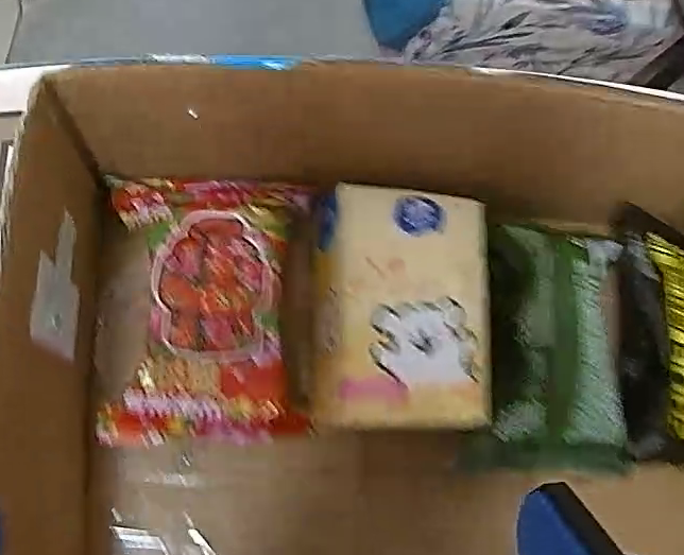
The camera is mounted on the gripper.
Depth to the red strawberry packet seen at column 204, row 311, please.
Approx. 236 millimeters.
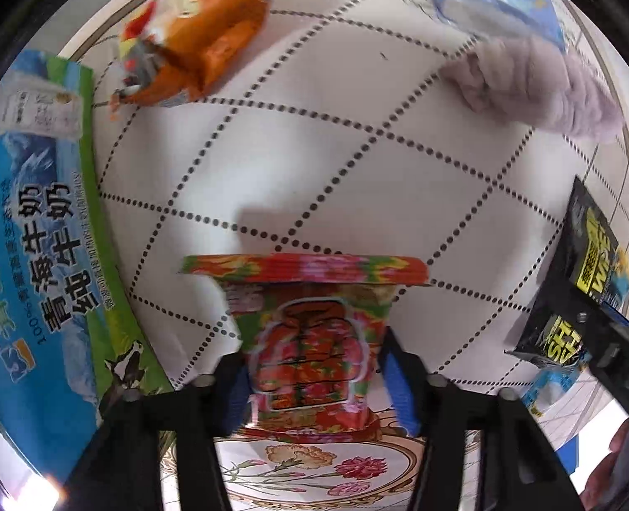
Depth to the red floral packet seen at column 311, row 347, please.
Approx. 92 millimeters.
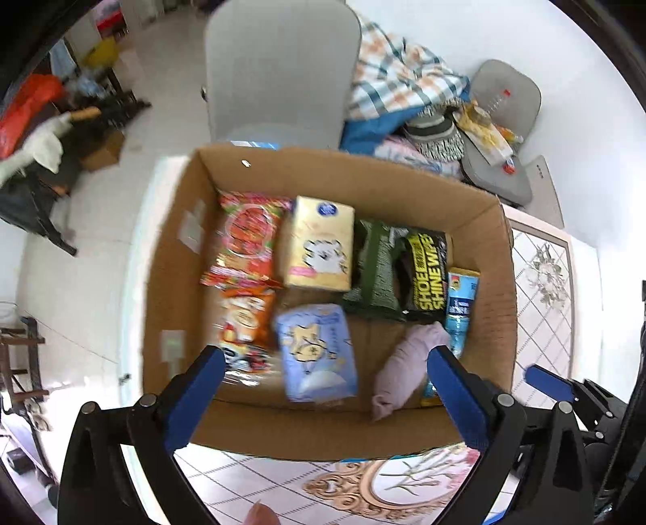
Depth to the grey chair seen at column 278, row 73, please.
Approx. 437 millimeters.
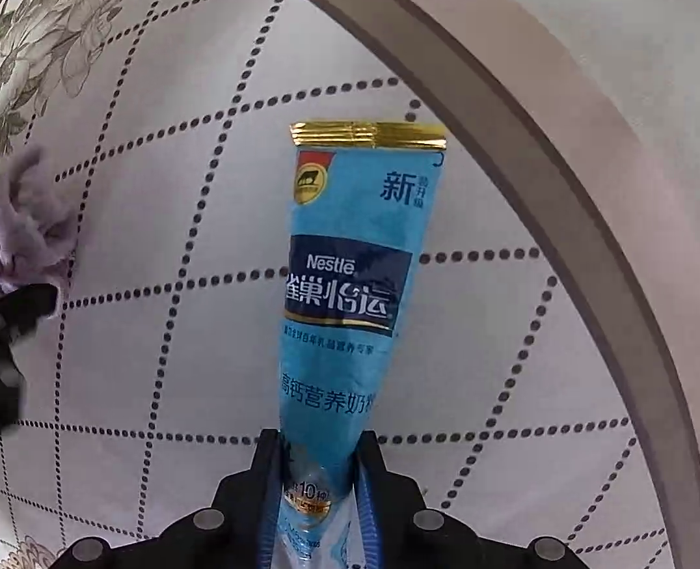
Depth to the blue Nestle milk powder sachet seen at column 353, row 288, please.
Approx. 105 millimeters.
